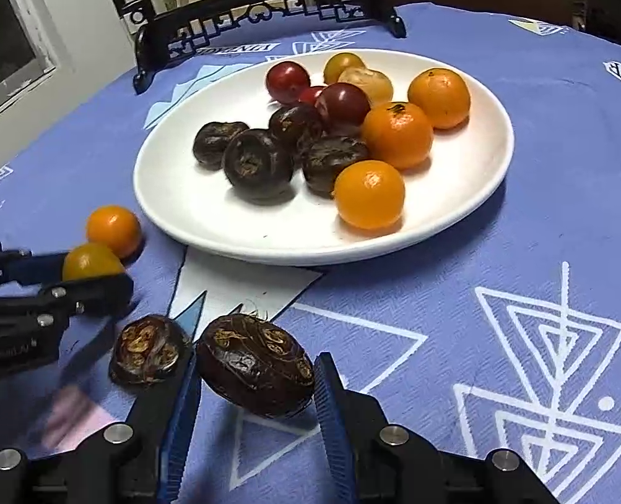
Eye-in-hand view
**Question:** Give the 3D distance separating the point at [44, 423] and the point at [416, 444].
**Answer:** Around 18.2 cm

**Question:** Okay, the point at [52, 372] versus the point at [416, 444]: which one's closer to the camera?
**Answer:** The point at [416, 444]

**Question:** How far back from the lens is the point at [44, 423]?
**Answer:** Around 14.7 cm

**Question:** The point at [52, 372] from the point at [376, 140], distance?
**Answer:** Around 22.9 cm

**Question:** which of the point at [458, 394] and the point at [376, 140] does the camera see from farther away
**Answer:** The point at [376, 140]

